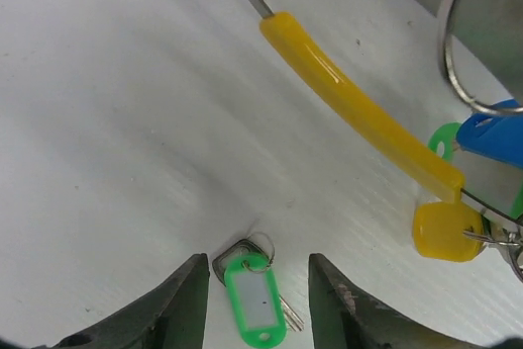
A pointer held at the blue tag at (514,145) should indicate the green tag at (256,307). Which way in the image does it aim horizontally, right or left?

Left

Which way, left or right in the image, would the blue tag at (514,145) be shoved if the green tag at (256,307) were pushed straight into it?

Right

